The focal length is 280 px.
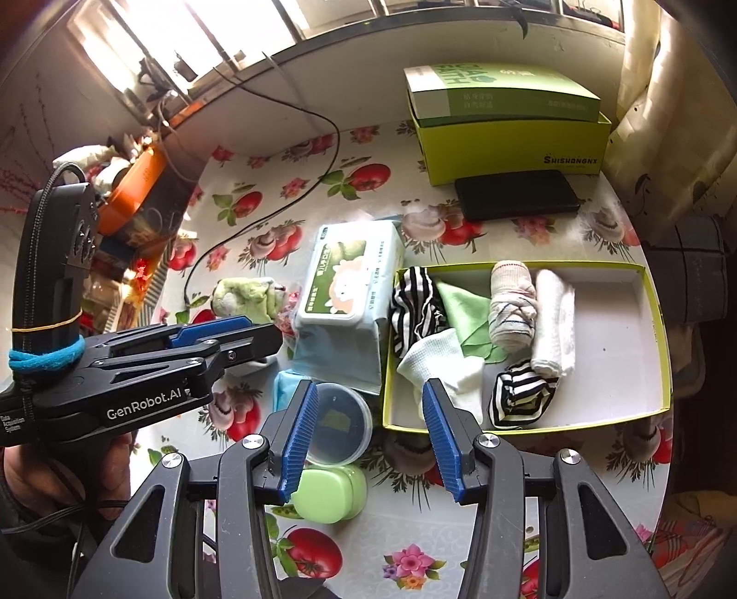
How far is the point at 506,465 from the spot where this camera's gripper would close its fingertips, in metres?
0.075

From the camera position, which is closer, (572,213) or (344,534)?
(344,534)

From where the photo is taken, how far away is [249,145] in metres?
0.502

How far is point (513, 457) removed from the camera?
0.220 feet

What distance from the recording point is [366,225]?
0.934 feet

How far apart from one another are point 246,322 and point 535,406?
240 mm

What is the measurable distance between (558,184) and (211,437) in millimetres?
576

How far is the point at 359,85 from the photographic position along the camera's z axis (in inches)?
14.67

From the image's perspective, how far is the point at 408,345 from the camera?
238mm

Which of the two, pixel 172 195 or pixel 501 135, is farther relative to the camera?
pixel 172 195

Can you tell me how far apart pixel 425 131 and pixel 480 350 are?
252mm

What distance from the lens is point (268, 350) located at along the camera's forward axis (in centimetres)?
16.1

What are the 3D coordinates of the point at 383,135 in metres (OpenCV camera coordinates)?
(0.028, -0.327, 0.447)

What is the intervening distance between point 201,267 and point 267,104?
1.106ft

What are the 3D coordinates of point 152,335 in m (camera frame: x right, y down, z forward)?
(-0.139, 0.014, 0.144)

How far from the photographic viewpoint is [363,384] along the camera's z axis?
0.253m

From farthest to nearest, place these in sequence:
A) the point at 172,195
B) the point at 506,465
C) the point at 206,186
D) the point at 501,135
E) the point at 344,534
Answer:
the point at 172,195 → the point at 206,186 → the point at 501,135 → the point at 344,534 → the point at 506,465

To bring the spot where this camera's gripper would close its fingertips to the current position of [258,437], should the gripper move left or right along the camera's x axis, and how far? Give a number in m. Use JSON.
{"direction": "left", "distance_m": 0.035}

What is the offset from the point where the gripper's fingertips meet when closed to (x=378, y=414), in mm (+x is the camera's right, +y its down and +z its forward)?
(9, 57, 120)

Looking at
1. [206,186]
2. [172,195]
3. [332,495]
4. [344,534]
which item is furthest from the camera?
[172,195]

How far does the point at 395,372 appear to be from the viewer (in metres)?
0.252

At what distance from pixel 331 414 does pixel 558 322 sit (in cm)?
21.2

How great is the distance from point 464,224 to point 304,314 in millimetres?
215

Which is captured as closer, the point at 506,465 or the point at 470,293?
the point at 506,465

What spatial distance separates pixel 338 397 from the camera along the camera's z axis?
22.1cm

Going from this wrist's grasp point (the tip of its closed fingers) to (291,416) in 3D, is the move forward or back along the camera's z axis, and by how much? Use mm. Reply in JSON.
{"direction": "back", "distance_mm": 39}

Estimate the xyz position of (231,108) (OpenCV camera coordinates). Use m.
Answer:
(-0.270, -0.408, 0.405)
